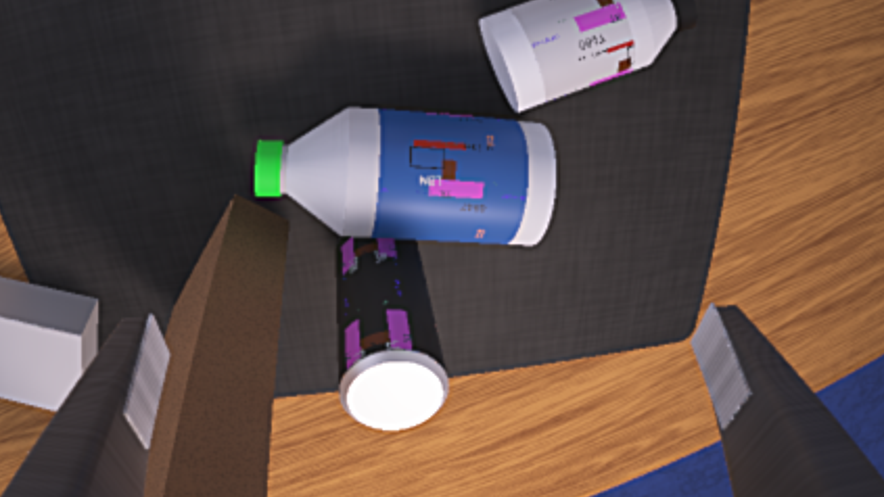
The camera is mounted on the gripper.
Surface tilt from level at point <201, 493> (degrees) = 90
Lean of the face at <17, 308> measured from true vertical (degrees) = 0
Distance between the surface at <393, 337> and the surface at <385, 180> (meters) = 0.076
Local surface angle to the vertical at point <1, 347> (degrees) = 90
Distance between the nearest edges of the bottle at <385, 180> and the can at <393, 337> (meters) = 0.008
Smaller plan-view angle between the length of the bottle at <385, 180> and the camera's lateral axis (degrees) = 8
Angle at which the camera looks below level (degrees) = 57
